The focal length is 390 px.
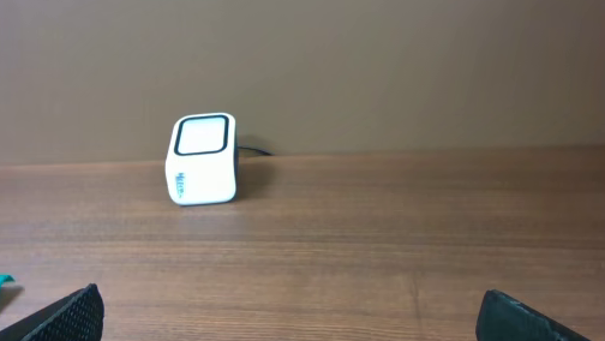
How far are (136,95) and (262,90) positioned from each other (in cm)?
20.5

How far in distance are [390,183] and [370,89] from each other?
0.486ft

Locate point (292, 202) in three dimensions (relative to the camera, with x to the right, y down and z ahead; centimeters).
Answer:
(-1.4, 4.1, 50.7)

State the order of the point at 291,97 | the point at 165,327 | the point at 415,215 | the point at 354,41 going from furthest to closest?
the point at 291,97, the point at 354,41, the point at 415,215, the point at 165,327

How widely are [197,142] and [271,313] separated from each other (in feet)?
0.897

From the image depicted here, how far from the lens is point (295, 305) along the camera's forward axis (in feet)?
1.140

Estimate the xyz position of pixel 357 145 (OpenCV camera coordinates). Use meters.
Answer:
(0.087, -0.040, 0.628)

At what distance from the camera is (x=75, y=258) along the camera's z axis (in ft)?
1.399

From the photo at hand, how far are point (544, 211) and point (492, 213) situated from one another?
0.057 m

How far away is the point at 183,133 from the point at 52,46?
0.872 feet

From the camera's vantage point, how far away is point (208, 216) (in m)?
0.490

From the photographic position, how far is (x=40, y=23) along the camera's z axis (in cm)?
57.0

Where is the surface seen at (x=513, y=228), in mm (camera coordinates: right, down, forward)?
(229, 63, 429)

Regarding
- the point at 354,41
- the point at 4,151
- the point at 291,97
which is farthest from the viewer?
the point at 4,151

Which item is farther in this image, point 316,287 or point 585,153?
point 585,153

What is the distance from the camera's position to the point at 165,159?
662mm

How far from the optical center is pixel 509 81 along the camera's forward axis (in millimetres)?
567

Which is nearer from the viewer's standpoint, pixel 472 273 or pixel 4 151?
pixel 472 273

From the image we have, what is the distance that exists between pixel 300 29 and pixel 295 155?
0.648 feet

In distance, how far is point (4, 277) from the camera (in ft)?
1.231

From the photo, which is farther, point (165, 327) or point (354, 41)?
point (354, 41)

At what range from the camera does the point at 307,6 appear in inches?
21.19

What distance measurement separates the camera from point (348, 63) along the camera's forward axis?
1.872 ft
